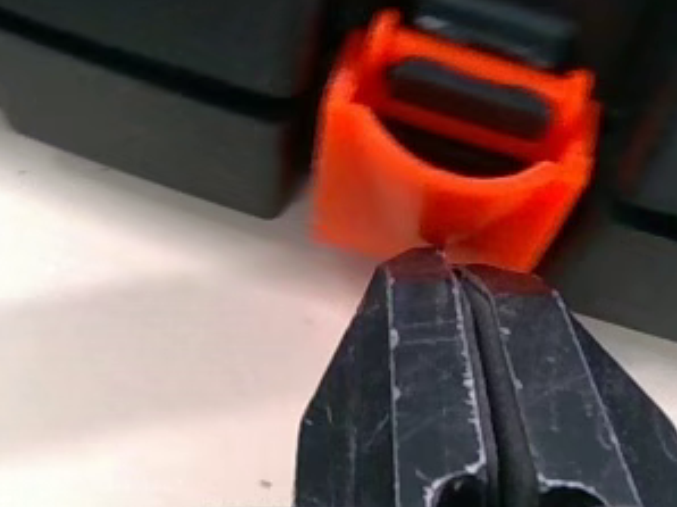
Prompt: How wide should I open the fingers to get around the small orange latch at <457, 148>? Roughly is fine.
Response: 27 millimeters.

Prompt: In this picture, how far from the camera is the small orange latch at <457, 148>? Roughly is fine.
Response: 93 millimeters.

